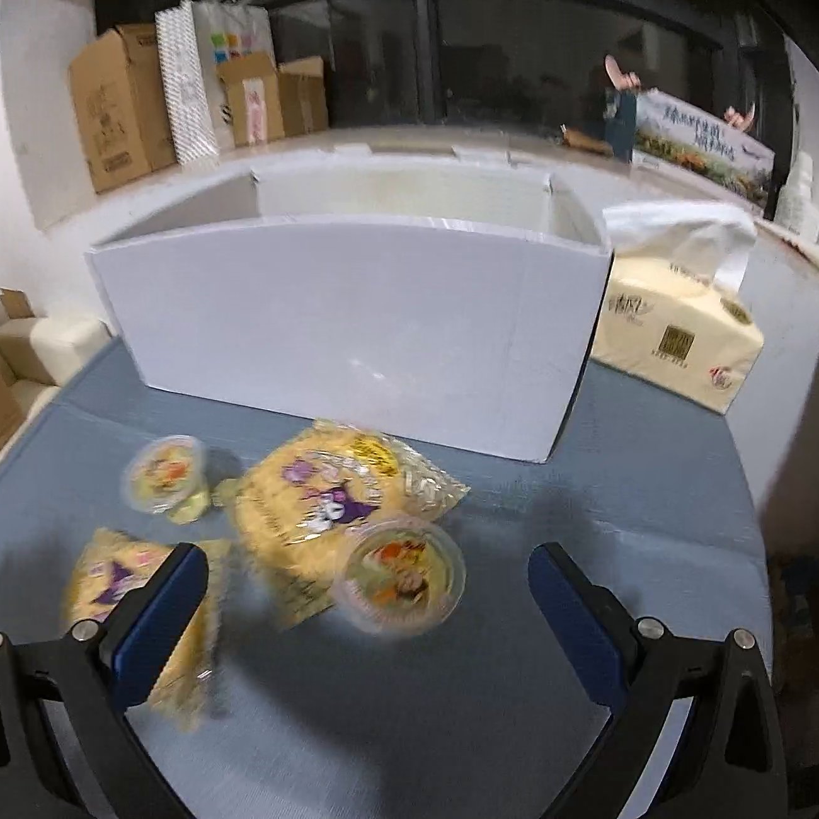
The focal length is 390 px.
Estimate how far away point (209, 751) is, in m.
0.109
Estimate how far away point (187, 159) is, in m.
0.604
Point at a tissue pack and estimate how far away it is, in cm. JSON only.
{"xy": [673, 331], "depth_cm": 19.1}
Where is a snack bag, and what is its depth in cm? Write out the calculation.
Location: (334, 479)
Edge pixels: (254, 566), (405, 445)
Apparent size = sqrt((405 - 254)^2 + (566 - 445)^2) = 193 px
Actual size: about 9.1 cm
Distance = focal length * actual size / apparent size = 390 * 9.1 / 193 = 18.4 cm
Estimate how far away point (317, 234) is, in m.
0.138
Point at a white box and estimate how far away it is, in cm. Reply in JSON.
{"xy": [299, 288], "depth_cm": 16.1}
